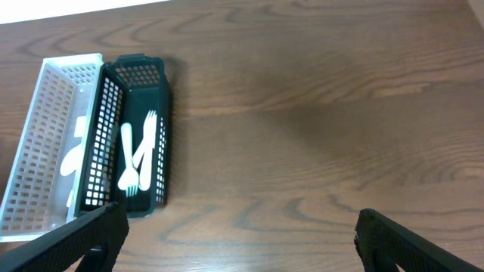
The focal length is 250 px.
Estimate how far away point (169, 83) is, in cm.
54.7
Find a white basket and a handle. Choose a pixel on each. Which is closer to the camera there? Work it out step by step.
White basket: pixel (35, 212), depth ≈ 43.5 cm
Handle: pixel (126, 129), depth ≈ 50.1 cm
Depths: 43.5 < 50.1
Closer: white basket
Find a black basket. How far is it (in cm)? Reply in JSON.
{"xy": [133, 87], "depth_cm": 53.3}
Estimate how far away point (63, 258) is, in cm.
6.4
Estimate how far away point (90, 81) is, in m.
0.545
